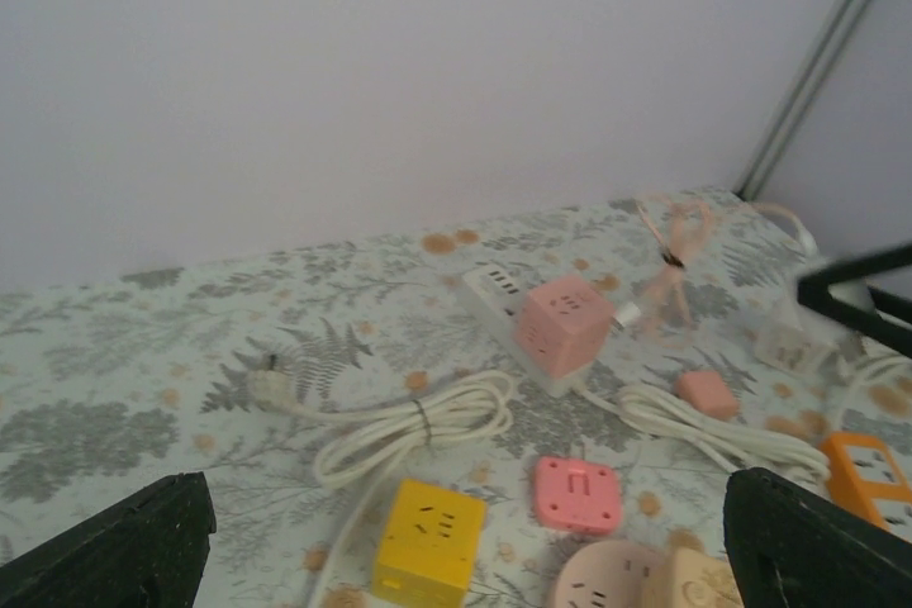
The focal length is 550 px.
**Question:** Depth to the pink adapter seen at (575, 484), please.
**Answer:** 42.9 centimetres

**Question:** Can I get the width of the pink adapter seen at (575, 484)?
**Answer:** 6.8 centimetres

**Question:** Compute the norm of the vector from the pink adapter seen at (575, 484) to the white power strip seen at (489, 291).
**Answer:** 21.1 centimetres

